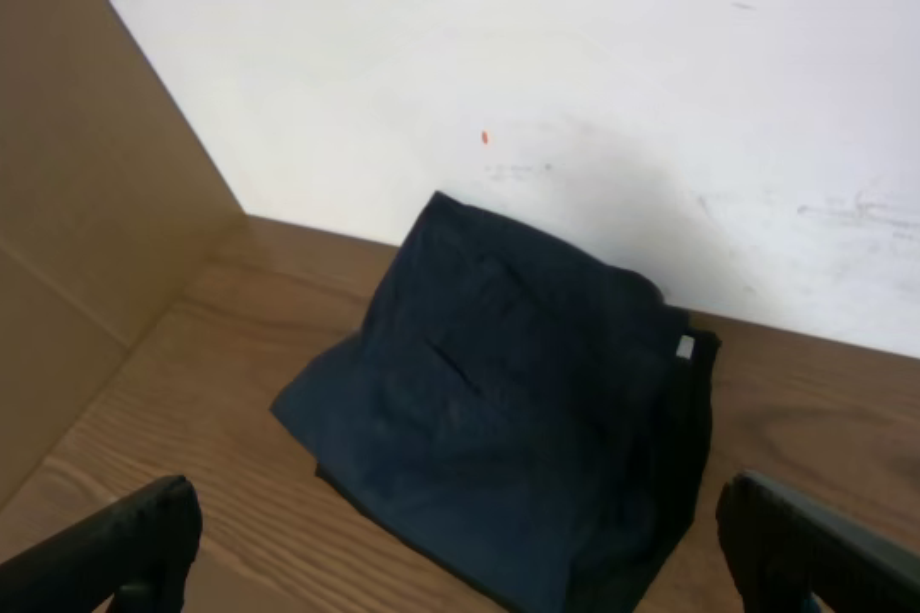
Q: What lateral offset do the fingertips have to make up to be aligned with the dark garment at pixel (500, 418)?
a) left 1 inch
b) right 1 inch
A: b
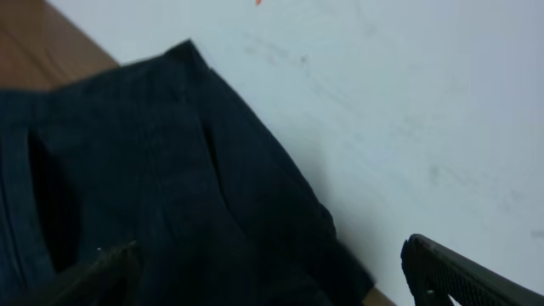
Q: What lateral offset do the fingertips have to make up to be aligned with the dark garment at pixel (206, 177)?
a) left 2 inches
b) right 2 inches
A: a
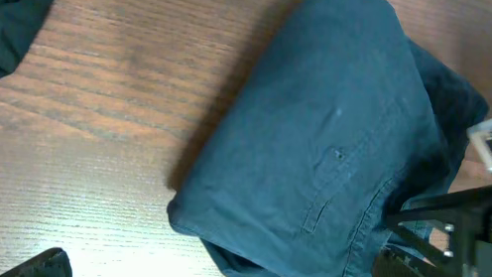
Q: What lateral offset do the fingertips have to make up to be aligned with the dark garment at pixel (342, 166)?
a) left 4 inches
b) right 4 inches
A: b
